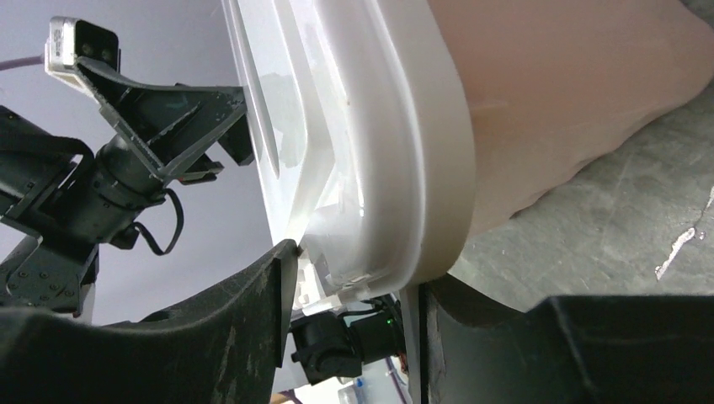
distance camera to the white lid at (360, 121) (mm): 73
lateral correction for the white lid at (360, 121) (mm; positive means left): -5
